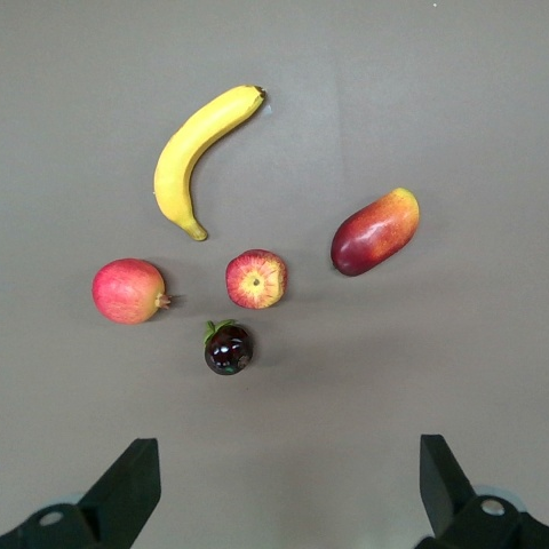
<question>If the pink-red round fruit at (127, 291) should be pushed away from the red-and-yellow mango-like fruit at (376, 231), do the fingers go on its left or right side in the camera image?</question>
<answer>right</answer>
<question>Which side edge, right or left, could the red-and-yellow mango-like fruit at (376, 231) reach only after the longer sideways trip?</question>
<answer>left</answer>
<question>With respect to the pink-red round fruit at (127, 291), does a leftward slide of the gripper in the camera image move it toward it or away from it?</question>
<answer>toward it</answer>
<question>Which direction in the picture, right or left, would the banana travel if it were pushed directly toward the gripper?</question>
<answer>right</answer>
